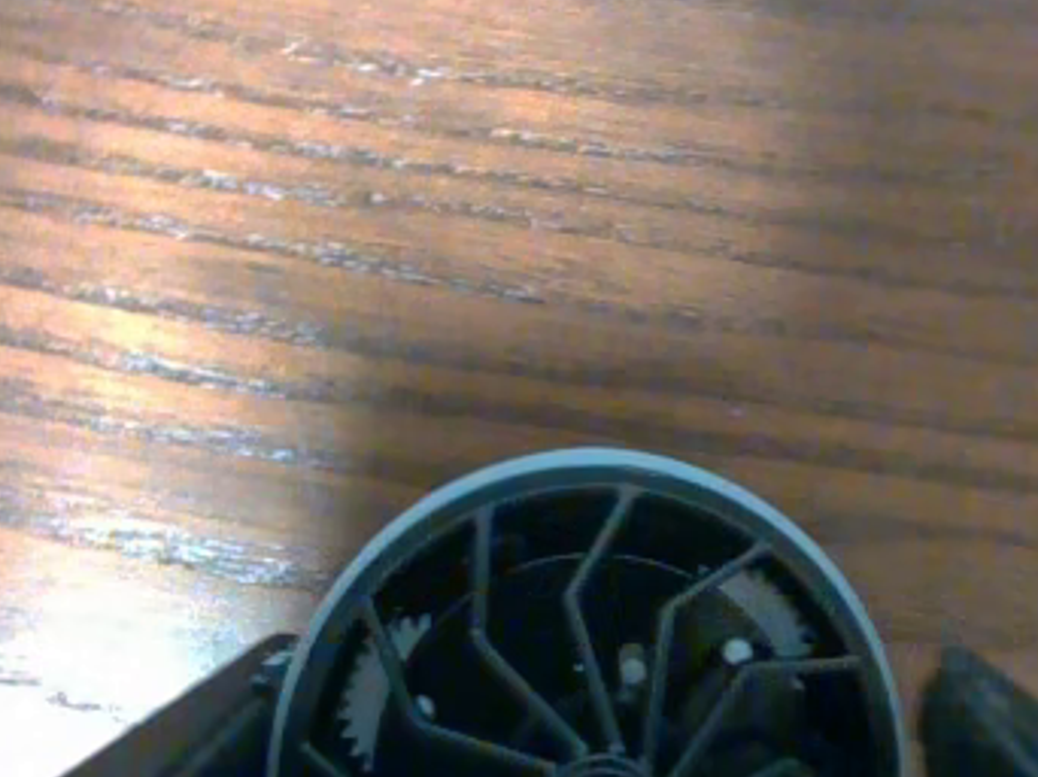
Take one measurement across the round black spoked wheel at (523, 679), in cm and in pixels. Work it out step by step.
Real span ≈ 4.9 cm
Endpoints: (286, 679), (890, 679)
Span in the image = 890 - 286 = 604 px
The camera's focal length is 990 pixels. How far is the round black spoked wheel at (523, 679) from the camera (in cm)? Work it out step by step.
Depth = focal length · real span / span in the image = 990 · 4.9 / 604 = 8.0 cm
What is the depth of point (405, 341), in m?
0.10
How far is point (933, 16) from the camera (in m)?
0.11
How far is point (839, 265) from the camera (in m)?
0.11
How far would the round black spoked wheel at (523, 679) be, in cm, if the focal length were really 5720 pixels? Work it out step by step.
Depth = focal length · real span / span in the image = 5720 · 4.9 / 604 = 46.4 cm
